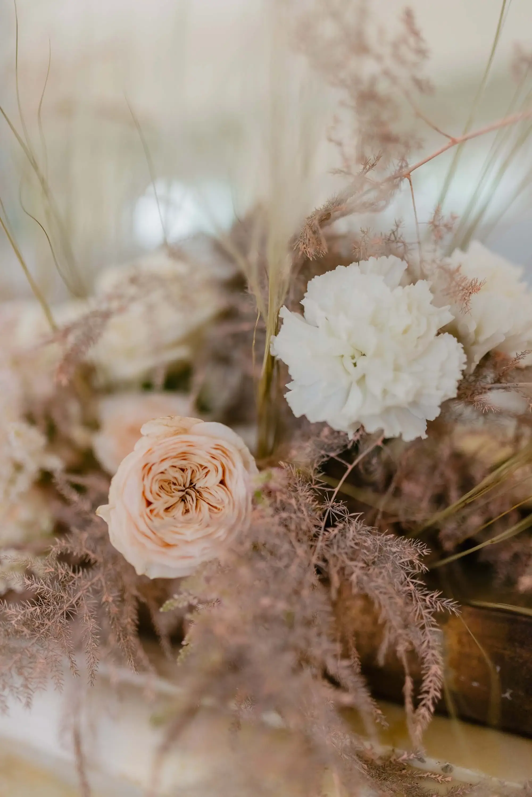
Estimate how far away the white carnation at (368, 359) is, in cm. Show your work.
Endpoints: (272, 348), (463, 348)
True size ≈ 10.0 cm
Size in pixels = 463 - 272 = 191 px
Focal length ≈ 490 px
Depth = focal length × true size / size in pixels = 490 × 10.0 / 191 = 25.7 cm
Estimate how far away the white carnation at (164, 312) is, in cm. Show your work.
Endpoints: (98, 298), (224, 298)
True size ≈ 11.3 cm
Size in pixels = 224 - 98 = 126 px
Depth = focal length × true size / size in pixels = 490 × 11.3 / 126 = 43.9 cm
